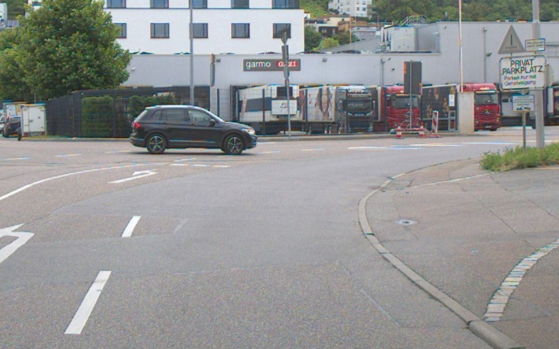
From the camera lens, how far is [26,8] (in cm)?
6183

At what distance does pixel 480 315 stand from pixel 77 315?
314 cm

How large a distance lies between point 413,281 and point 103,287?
2977mm

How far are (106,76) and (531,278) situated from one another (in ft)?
176

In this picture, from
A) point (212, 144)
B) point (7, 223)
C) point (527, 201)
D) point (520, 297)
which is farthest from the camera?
point (212, 144)

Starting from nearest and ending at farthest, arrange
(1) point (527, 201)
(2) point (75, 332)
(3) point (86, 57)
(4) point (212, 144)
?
(2) point (75, 332)
(1) point (527, 201)
(4) point (212, 144)
(3) point (86, 57)

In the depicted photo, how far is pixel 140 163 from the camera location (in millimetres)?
31548

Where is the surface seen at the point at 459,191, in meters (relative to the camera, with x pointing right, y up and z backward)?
(3.69, -0.31, -21.75)

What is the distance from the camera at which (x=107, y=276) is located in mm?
10088

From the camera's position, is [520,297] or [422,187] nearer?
[520,297]

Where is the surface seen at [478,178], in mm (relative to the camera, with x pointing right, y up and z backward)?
(4671, -79, -24905)

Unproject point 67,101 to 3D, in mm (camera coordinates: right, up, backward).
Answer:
(-10835, 3537, -52400)

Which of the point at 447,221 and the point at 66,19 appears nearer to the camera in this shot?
the point at 447,221

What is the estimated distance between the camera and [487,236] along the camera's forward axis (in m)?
13.6

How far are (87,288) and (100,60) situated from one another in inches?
2095

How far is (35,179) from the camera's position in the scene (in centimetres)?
2394

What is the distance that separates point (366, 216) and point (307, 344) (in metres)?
9.19

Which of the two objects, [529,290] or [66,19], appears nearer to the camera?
[529,290]

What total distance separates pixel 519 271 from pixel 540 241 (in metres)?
2.61

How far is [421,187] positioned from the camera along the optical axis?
2314 centimetres

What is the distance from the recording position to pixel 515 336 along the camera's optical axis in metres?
7.52

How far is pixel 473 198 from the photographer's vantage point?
19536mm

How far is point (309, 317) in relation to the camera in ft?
27.1
